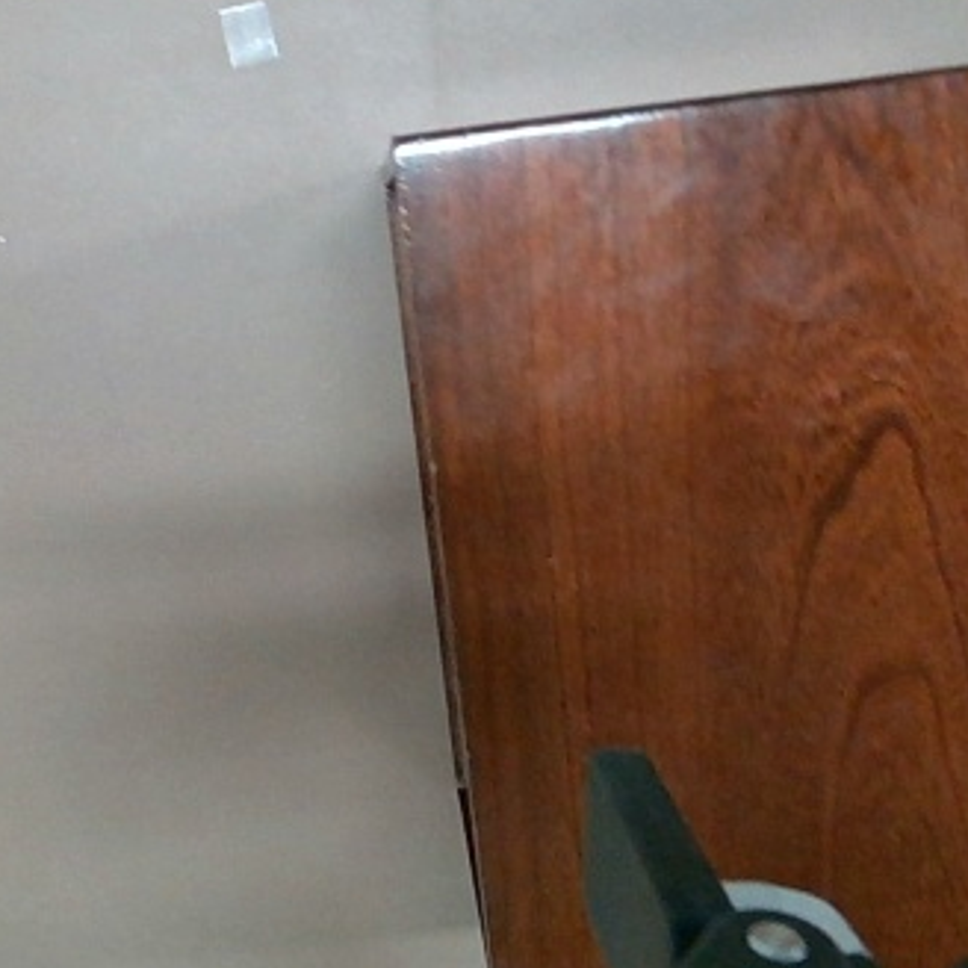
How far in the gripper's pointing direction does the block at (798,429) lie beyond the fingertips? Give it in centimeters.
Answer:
About 22.7 cm
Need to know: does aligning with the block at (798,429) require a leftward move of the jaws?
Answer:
No
